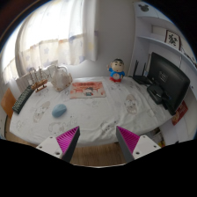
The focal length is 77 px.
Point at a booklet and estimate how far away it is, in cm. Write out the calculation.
Pixel: (87, 89)
Edges: (70, 90), (104, 88)
Size in the image = sqrt((104 - 70)^2 + (90 - 88)^2) = 34 px
Actual size ≈ 27.1 cm
Distance from the camera = focal length * actual size / size in the image = 77 * 27.1 / 34 = 61.4 cm
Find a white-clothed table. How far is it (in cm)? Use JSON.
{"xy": [97, 114], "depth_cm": 43.4}
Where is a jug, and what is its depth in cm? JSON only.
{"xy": [58, 77], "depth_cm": 51.3}
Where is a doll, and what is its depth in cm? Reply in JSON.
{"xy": [117, 69], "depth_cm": 59.2}
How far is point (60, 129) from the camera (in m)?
0.340
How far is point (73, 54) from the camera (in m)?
0.631
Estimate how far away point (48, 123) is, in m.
0.352
